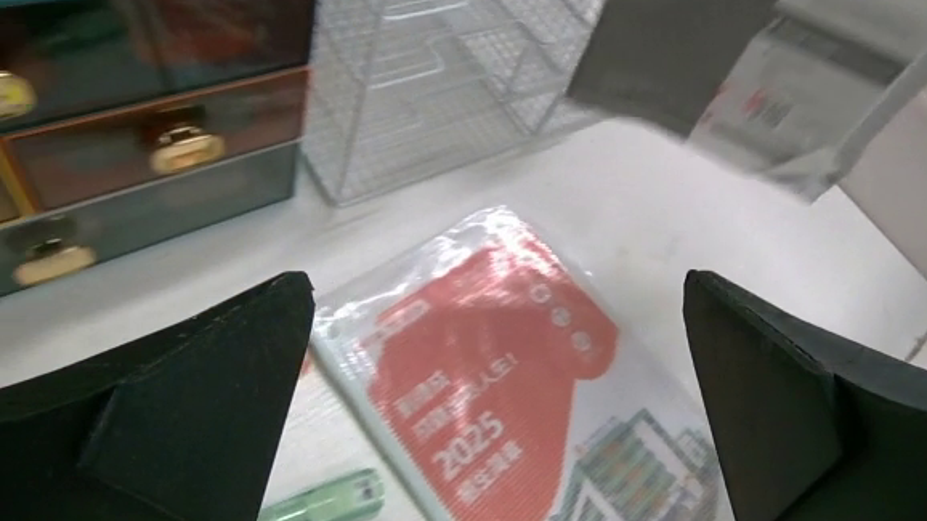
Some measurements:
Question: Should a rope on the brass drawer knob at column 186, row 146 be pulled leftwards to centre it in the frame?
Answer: no

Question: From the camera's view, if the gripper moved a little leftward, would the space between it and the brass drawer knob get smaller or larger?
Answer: smaller

